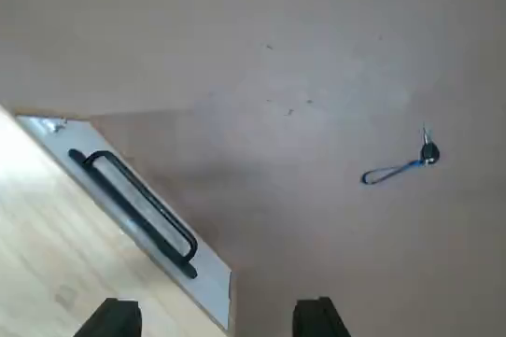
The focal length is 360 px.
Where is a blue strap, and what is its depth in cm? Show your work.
Pixel: (391, 171)
Edge pixels: (361, 181), (422, 160)
Size in pixels = sqrt((422 - 361)^2 + (181 - 160)^2) = 65 px
True size ≈ 10.2 cm
Distance from the camera = focal length * true size / size in pixels = 360 * 10.2 / 65 = 56.5 cm
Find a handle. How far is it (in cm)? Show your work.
Pixel: (179, 259)
Edge pixels: (129, 216), (152, 194)
Size in pixels = sqrt((152 - 129)^2 + (216 - 194)^2) = 32 px
True size ≈ 3.6 cm
Distance from the camera = focal length * true size / size in pixels = 360 * 3.6 / 32 = 40.5 cm
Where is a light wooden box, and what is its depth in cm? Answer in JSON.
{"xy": [38, 245], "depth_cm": 37.2}
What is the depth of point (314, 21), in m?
0.537
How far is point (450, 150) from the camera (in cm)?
56.9
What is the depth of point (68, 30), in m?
0.536
